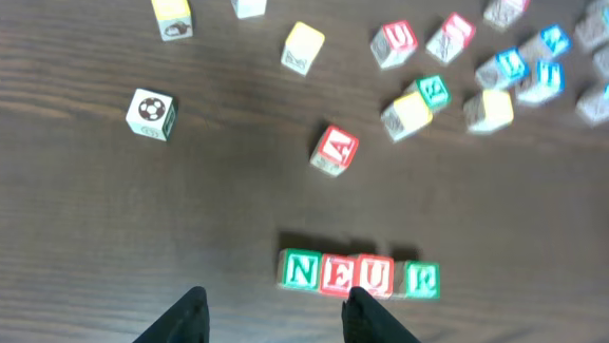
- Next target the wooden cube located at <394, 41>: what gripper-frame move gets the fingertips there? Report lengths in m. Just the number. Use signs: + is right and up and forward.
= (+0.117, +0.051, +0.290)
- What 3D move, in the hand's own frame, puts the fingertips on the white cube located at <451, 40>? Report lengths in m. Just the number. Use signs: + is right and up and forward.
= (+0.181, +0.052, +0.306)
